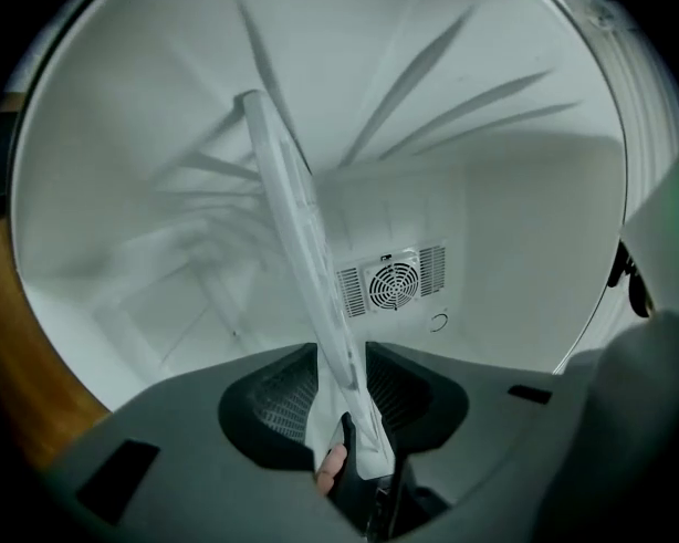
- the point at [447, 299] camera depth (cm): 28
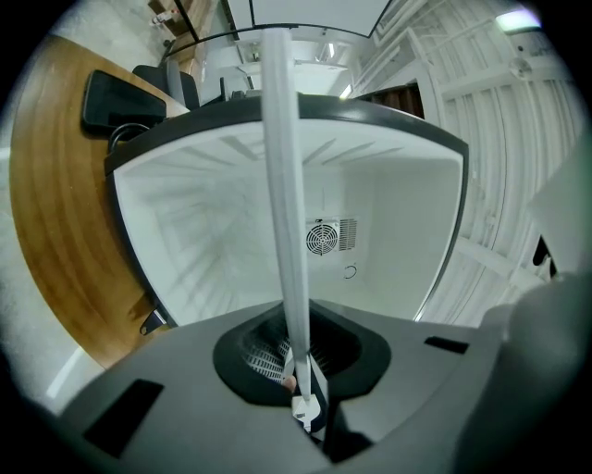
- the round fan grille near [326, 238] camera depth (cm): 35
